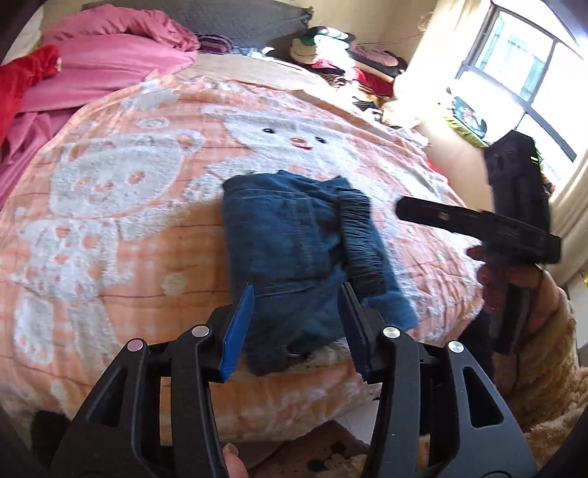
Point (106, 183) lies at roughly 21.6 centimeters from the camera.
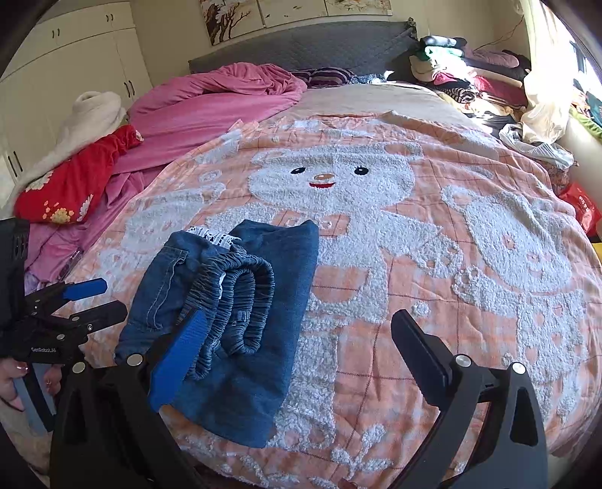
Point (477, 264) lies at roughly 19.6 centimeters from the camera.
